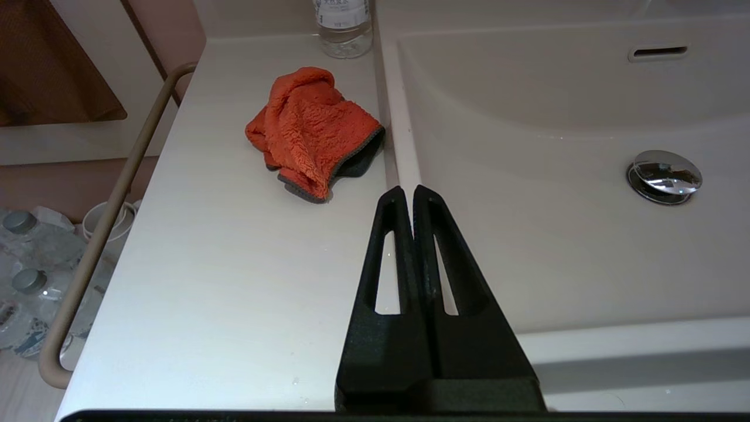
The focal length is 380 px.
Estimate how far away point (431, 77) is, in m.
0.437
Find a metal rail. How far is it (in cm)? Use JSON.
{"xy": [55, 375], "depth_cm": 26.1}
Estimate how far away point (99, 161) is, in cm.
67.7
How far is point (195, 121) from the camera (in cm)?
39.9
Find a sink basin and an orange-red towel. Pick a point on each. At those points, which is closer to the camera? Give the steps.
Sink basin: at (532, 101), depth ≈ 44.8 cm
Orange-red towel: at (316, 135), depth ≈ 32.2 cm
Depths: 32.2 < 44.8
Closer: orange-red towel
